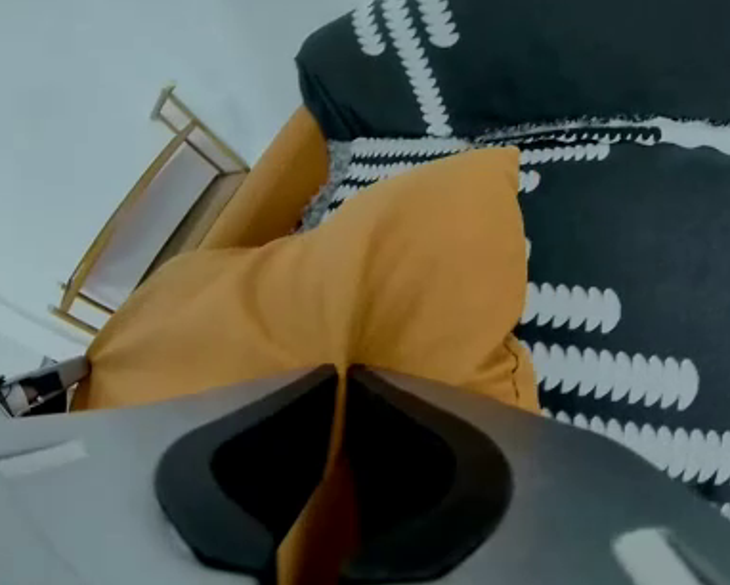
Is the surface at <558, 153> more remote from the camera than the surface at <316, 67>? Write 1 for yes and 0 for no. -> 0
Is the surface at <396, 167> more remote from the camera than the surface at <375, 48>? Write 1 for yes and 0 for no. -> 1
Is the surface at <568, 46> more remote from the camera than the surface at <308, 207>? Write 1 for yes and 0 for no. -> 0
How far back from the lens is the surface at <257, 220>, in millimetres? Digits only. -> 510
Roughly how far is the surface at <316, 67> from the surface at <257, 220> in the actual scene, in millimetres? Digits only. -> 348
Could you work out the distance between the surface at <308, 207> and the surface at <558, 153>, in millimetres? Digits only. -> 474
